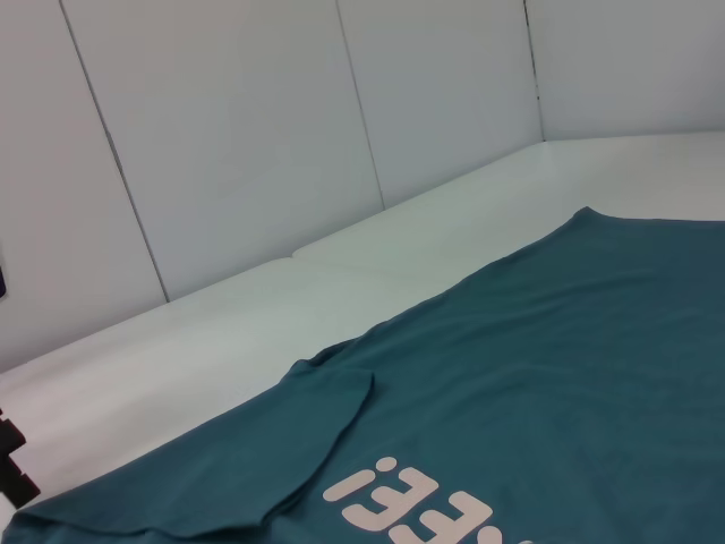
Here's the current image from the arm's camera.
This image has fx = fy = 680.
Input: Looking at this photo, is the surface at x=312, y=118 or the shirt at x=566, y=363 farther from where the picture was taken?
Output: surface at x=312, y=118
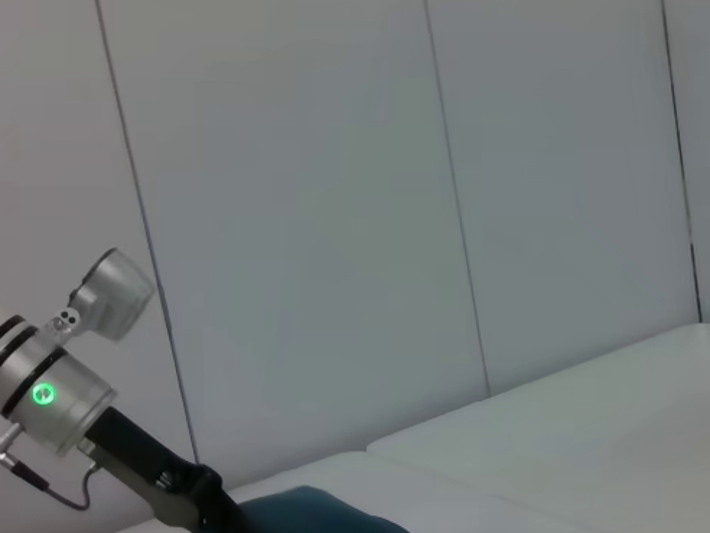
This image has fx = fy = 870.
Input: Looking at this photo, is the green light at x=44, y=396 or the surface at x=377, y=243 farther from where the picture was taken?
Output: surface at x=377, y=243
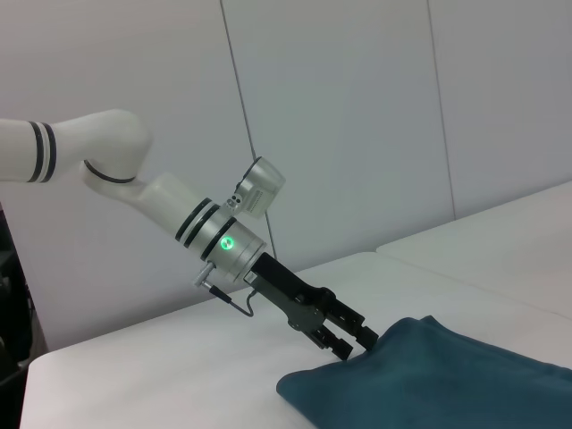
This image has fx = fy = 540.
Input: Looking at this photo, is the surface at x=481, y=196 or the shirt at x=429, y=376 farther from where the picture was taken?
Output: surface at x=481, y=196
